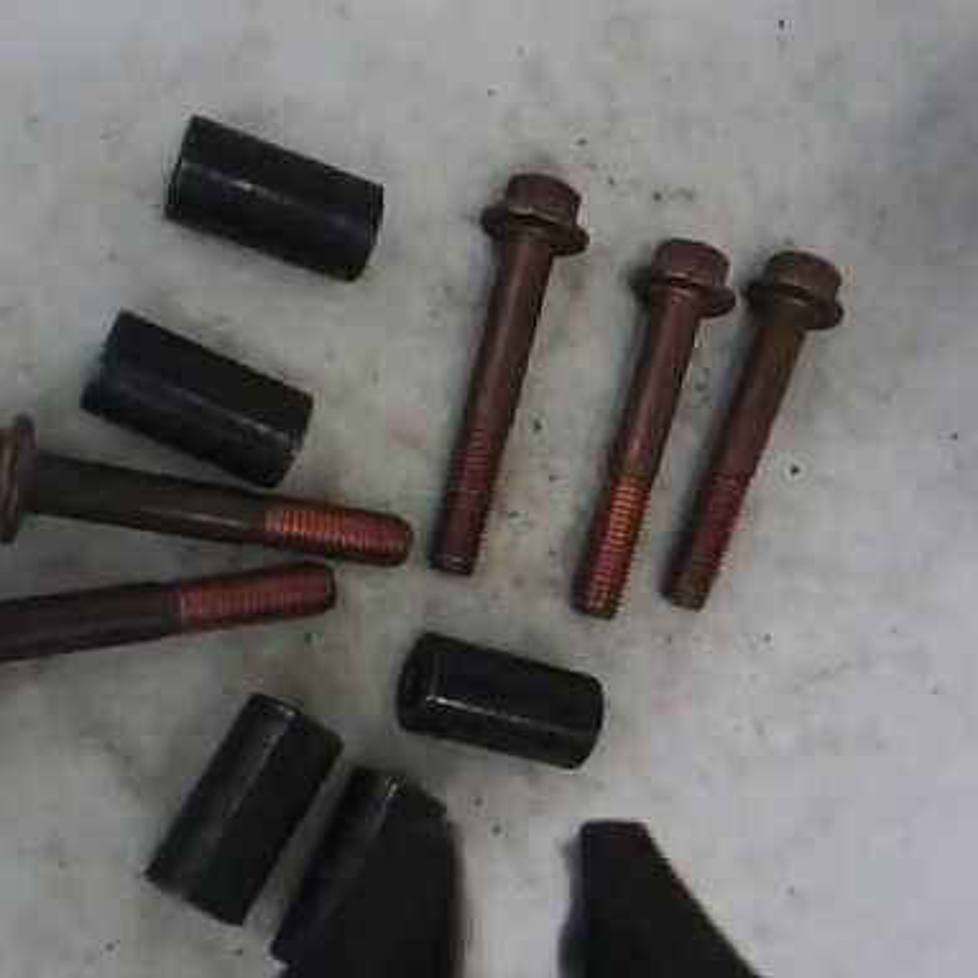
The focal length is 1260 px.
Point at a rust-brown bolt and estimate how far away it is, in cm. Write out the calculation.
Pixel: (529, 223)
Endpoints: (489, 515), (543, 177)
Apparent size = √((543 − 489)² + (515 − 177)²) = 342 px
True size ≈ 6.1 cm
Depth = focal length × true size ÷ apparent size = 1260 × 6.1 ÷ 342 = 22.5 cm
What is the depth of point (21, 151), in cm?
20.8
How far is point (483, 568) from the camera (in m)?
0.233
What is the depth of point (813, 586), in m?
0.259
